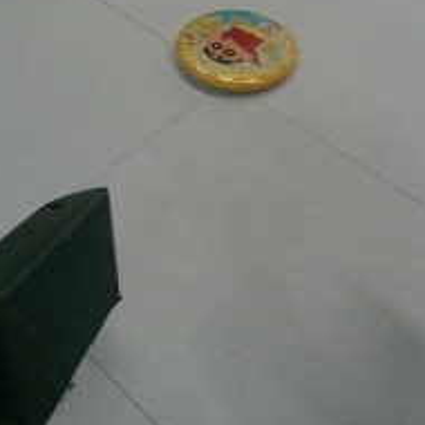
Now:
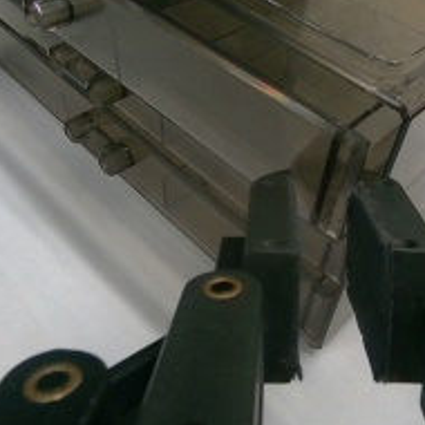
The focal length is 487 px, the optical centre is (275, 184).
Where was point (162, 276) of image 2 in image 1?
out of view
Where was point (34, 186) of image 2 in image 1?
out of view
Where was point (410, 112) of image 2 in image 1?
out of view
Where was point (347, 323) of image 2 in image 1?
out of view
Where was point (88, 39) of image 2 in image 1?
out of view
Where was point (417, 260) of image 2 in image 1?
on the gripper
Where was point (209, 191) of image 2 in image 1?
out of view
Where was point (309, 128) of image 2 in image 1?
out of view
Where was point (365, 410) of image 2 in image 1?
out of view
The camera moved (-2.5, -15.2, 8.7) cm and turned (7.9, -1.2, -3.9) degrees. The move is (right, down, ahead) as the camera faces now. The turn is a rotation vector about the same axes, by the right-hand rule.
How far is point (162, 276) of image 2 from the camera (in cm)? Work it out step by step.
In image 1: out of view, so can't triangulate
Depth by eye ≈ 17.9 cm
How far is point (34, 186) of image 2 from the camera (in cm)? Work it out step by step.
In image 1: out of view, so can't triangulate
Depth by eye ≈ 20.2 cm
